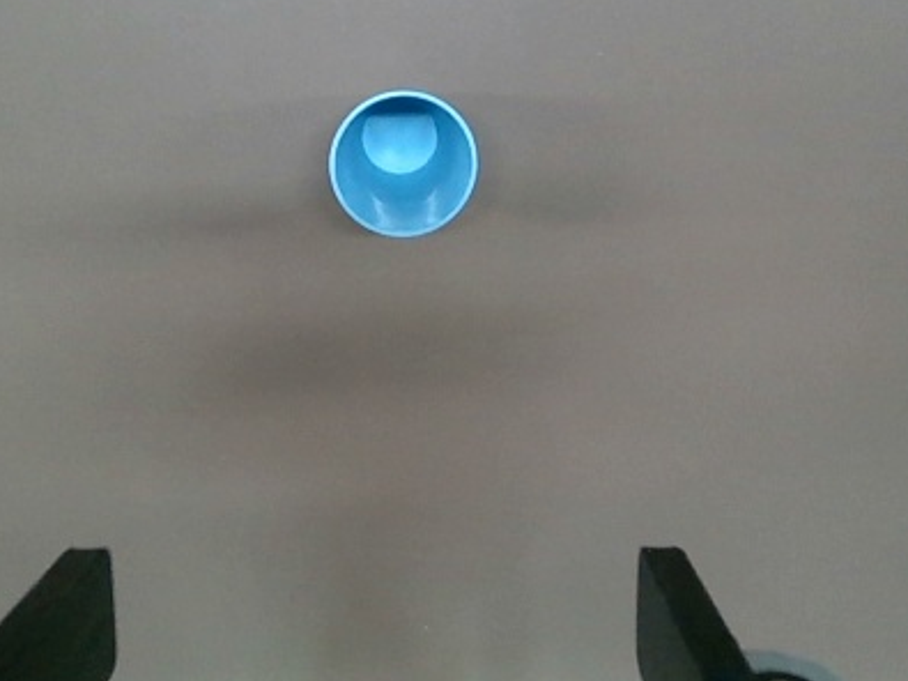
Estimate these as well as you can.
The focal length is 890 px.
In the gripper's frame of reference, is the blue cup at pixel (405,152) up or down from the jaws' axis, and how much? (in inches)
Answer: 3.0 up
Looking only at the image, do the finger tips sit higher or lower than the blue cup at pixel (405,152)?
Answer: lower
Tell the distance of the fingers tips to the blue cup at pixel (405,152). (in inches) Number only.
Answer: 16.6
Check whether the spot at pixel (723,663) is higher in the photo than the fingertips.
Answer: no
